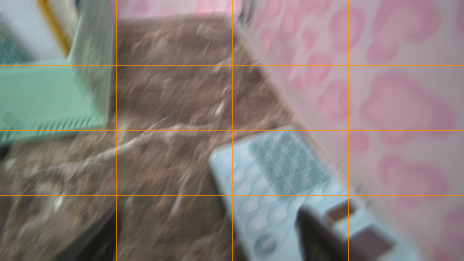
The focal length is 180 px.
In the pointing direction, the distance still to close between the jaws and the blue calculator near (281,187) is 69 millimeters.
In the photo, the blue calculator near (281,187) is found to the right of the gripper.
